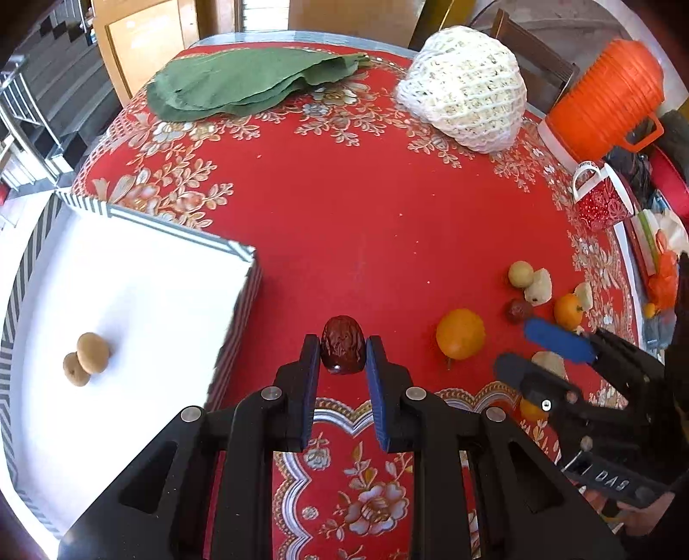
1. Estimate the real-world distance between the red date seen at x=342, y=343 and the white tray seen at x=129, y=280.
158 mm
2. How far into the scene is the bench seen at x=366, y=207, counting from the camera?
196 mm
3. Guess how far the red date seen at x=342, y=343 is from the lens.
115 mm
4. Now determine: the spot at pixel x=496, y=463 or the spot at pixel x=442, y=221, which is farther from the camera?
The spot at pixel x=442, y=221
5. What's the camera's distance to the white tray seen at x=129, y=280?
146 mm
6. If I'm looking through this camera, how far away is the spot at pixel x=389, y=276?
182 mm
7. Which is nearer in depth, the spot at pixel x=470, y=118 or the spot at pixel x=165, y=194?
The spot at pixel x=165, y=194
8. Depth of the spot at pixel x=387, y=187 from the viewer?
206 mm
